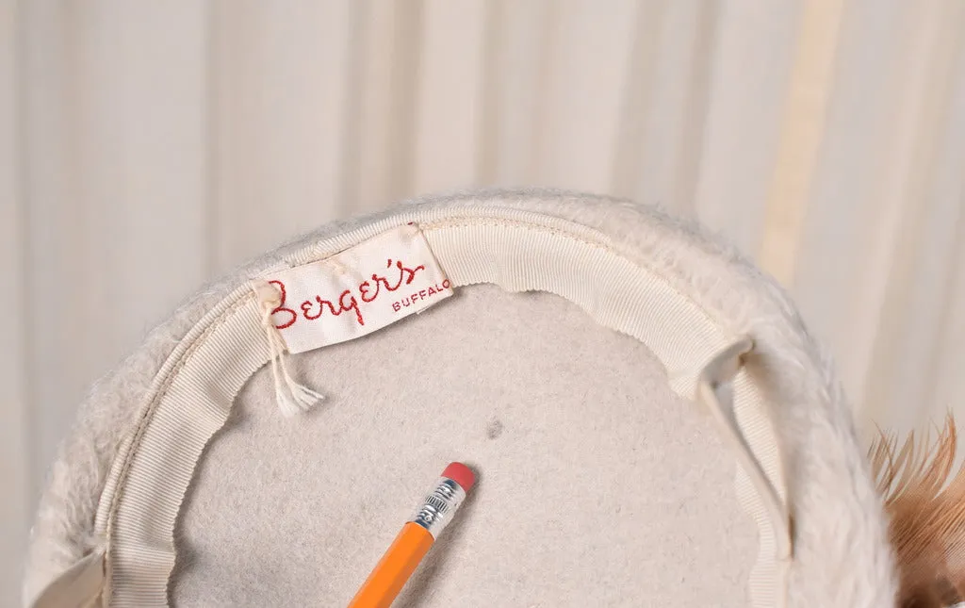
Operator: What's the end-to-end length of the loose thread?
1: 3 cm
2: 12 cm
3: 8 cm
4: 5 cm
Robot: 1
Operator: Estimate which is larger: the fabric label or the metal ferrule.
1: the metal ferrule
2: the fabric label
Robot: 2
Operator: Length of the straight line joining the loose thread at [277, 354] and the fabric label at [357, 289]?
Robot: 2 cm.
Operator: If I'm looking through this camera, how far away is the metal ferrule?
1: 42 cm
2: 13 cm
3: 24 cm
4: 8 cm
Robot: 3
